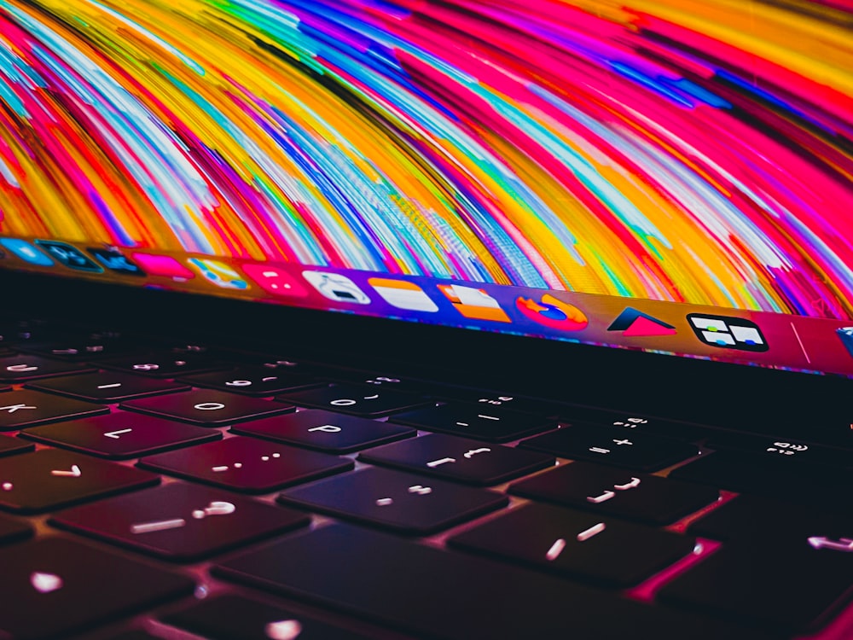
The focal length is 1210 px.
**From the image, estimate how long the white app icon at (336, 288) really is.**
It's about 1 centimeter long.

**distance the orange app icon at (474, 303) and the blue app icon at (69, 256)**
~9 centimeters

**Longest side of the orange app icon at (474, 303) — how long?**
Approximately 1 centimeter.

